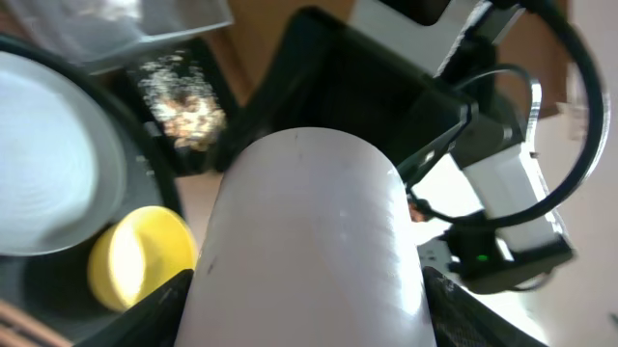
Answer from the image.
Between the point at (360, 222) and the point at (171, 179), the object deeper in the scene is the point at (171, 179).
Straight-line distance, the point at (121, 119) to the point at (302, 287): 428 mm.
The straight-line distance between the point at (360, 222) and the point at (237, 283) is 33 mm.
Of the two, the point at (409, 16) and the point at (121, 119), the farther is the point at (121, 119).
The distance from the point at (312, 303) to the point at (171, 179) is 434 mm.
Looking through the camera, the point at (302, 287) is about 64 mm away.
The camera's distance to the point at (312, 303) comes out to 62 mm.
